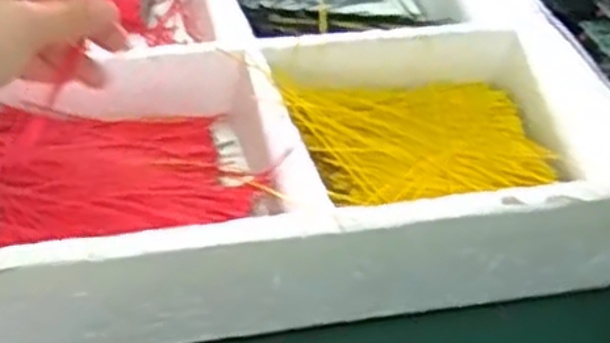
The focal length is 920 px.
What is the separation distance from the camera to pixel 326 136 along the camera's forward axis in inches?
20.82

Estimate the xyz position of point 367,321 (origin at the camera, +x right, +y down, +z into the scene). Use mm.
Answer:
(33, 80, 499)

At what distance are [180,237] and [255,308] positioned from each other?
6.6cm

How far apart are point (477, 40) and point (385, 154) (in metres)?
0.116

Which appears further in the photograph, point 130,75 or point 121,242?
point 130,75

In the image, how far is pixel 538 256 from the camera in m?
0.512

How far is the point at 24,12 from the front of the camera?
0.400 metres

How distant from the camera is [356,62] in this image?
0.576 m

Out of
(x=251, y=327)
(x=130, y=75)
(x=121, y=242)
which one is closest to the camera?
(x=121, y=242)

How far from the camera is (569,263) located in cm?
52.4

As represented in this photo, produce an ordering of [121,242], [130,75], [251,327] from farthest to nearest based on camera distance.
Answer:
[130,75] → [251,327] → [121,242]

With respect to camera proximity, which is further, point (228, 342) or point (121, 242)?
point (228, 342)

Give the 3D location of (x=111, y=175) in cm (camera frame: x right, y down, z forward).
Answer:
(-10.6, 0.2, 49.7)

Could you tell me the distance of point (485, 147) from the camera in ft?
1.821

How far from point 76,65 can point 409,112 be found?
0.689 feet

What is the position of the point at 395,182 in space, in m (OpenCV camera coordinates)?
(0.048, 0.006, 0.519)

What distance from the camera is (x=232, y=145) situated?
55.8cm

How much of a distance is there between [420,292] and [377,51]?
15.9 cm

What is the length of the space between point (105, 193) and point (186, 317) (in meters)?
0.083

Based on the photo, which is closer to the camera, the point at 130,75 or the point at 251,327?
the point at 251,327

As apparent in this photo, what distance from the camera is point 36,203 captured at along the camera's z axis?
0.473 metres

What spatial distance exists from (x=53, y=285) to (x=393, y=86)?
0.871 feet

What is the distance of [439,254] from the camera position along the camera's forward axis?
1.575ft
